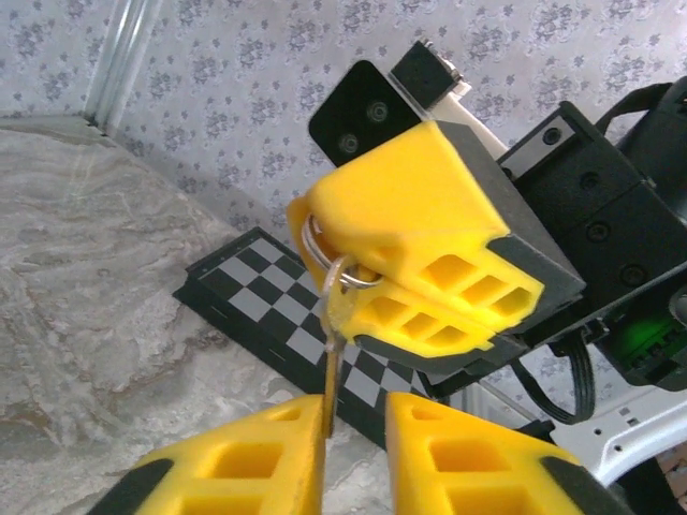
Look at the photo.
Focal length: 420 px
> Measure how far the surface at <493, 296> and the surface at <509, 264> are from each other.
Roughly 10 millimeters
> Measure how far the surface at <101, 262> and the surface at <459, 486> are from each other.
Roughly 496 millimeters
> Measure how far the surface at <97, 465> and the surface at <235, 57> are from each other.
Roughly 537 millimeters
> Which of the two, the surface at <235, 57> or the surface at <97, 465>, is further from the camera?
The surface at <235, 57>
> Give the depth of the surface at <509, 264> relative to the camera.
Roughly 84 millimeters
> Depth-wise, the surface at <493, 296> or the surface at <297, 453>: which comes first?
The surface at <297, 453>
